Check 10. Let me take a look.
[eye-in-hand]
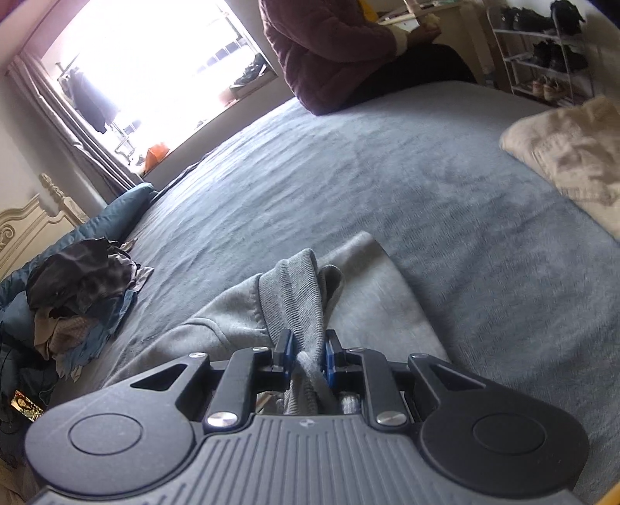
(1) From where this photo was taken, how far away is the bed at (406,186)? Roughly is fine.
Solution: 35 centimetres
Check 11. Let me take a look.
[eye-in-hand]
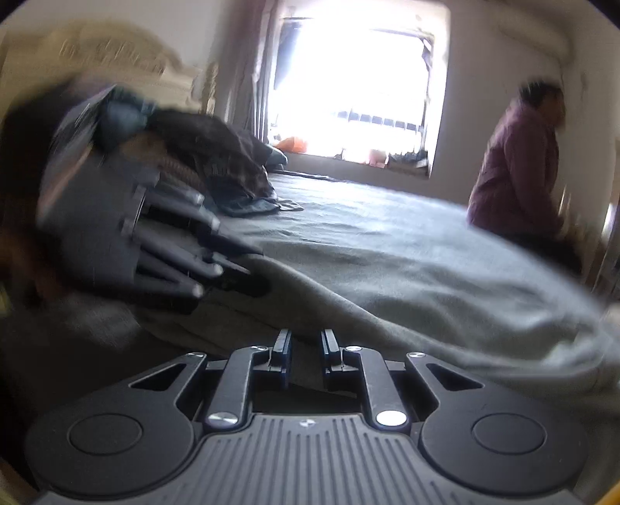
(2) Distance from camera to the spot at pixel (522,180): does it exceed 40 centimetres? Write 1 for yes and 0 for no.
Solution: 1
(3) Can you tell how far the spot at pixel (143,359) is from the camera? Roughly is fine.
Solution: 18 centimetres
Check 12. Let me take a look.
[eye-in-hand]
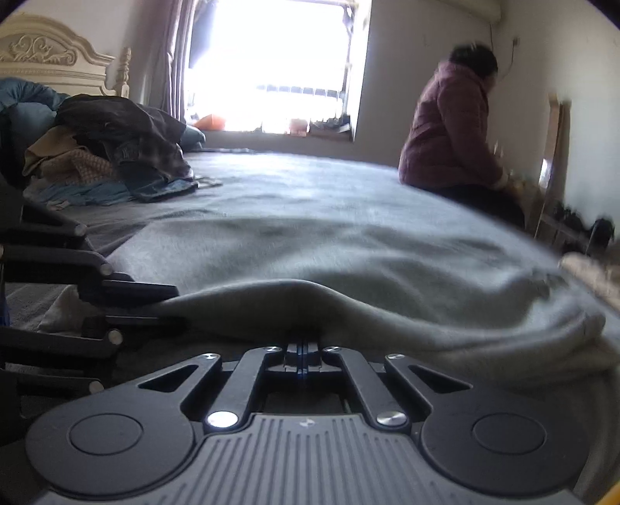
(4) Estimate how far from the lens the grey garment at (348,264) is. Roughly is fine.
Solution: 23 centimetres
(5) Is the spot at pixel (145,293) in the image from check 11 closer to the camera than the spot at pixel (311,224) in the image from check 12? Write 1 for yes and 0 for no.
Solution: 1
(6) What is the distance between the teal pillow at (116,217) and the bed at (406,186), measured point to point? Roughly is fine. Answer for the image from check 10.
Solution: 147 centimetres
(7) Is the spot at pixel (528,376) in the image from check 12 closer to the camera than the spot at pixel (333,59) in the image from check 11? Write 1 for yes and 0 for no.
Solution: 1
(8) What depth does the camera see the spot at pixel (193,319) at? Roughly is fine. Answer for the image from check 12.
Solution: 15 centimetres
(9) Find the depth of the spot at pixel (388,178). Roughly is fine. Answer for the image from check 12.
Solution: 110 centimetres
